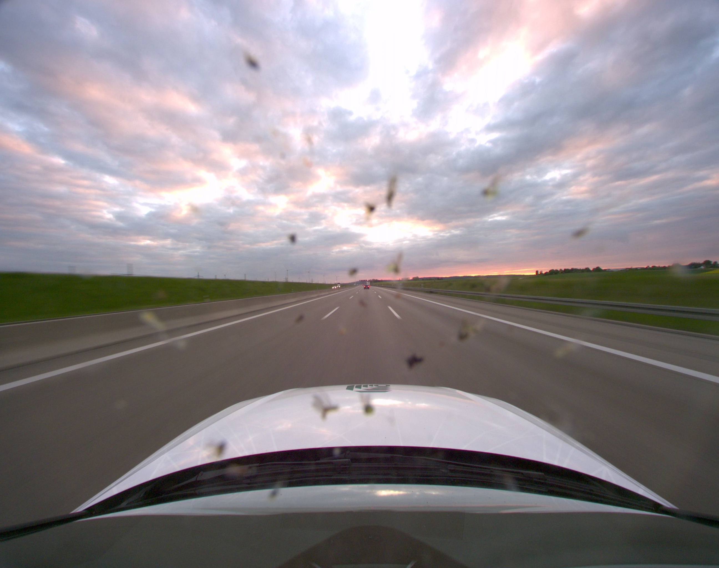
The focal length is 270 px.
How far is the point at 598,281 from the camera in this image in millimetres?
14306

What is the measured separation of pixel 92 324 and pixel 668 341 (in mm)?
14176

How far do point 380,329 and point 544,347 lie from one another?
4511mm

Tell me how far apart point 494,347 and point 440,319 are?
483 centimetres

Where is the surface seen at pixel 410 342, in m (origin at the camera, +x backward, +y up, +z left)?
(-6.91, -1.53, -1.17)

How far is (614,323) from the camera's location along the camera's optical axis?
30.3 ft

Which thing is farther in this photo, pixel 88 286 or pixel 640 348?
pixel 88 286

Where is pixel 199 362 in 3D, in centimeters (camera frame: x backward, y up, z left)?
(-540, -158, 332)

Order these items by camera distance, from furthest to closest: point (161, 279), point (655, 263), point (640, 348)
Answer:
point (161, 279) > point (655, 263) > point (640, 348)

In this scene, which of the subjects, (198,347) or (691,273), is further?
(691,273)

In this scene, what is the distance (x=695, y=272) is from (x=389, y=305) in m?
14.2

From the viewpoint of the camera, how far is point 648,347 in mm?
5912

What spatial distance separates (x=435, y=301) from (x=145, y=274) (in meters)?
45.3

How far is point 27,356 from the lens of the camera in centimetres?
542

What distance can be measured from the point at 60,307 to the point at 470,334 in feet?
117

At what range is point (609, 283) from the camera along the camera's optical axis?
536 inches

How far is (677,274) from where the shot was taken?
11253mm

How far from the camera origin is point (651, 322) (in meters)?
8.53

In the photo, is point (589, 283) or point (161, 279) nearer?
point (589, 283)

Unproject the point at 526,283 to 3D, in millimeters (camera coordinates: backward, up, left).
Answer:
(-20149, -103, -12095)

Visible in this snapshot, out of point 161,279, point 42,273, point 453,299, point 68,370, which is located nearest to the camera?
point 68,370

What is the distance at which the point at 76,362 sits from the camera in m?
5.50

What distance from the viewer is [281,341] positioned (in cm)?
718
